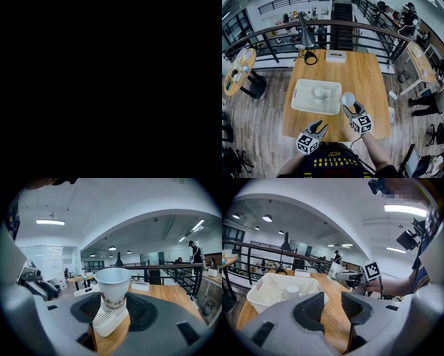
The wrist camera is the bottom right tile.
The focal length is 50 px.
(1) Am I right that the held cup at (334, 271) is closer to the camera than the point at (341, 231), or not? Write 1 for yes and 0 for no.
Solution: 1
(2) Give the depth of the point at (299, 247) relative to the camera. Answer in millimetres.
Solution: 5177
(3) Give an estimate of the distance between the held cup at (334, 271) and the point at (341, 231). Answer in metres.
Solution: 1.864
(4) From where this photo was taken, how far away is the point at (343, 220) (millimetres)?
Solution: 1397
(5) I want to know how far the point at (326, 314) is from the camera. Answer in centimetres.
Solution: 25.9
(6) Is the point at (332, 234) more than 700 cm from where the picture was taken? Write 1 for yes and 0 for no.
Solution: 0
